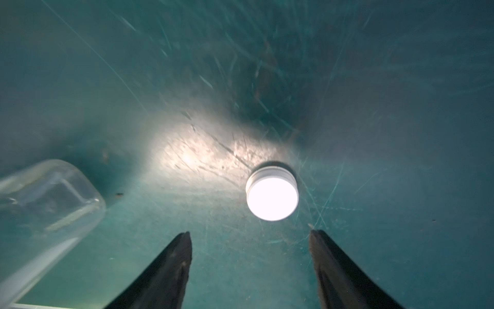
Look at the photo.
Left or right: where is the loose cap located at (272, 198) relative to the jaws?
right
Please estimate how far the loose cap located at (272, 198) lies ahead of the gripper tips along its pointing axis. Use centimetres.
3.8 centimeters
